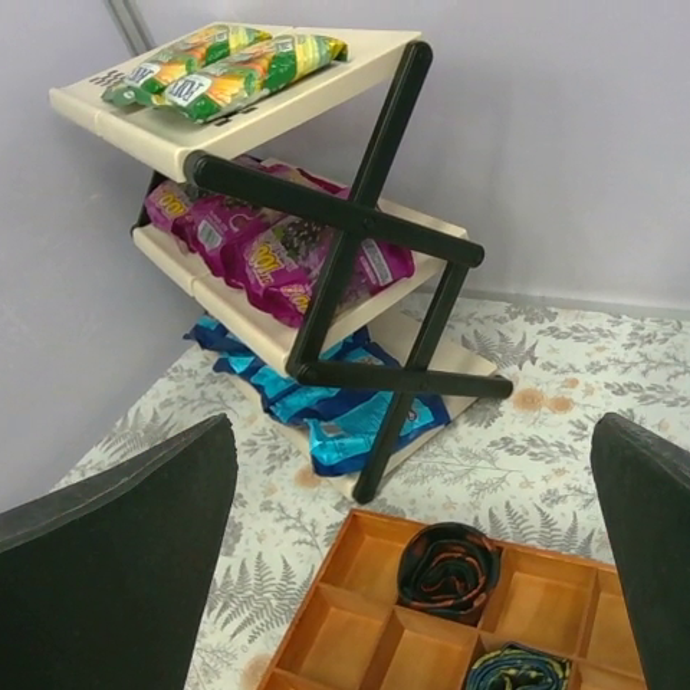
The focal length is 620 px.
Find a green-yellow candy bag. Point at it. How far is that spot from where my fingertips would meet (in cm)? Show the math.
Where the fingertips would meet: at (412, 428), depth ~ 14.9 cm
Green-yellow candy bag: at (250, 75), depth ~ 49.7 cm
Forward = object depth - fingertip depth = 49.7 - 14.9 = 34.8 cm
Right of the fingertips ~ -13.1 cm
Down from the fingertips ~ -24.0 cm
Total distance = sqrt(forward**2 + right**2 + down**2) = sqrt(34.8**2 + (-13.1)**2 + (-24.0)**2) = 44.3 cm
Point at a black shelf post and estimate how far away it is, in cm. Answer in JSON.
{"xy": [352, 214], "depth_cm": 53.8}
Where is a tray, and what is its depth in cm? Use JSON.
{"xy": [361, 643], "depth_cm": 59.4}
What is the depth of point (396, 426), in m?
0.695
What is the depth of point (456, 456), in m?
0.740
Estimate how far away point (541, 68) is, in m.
0.707
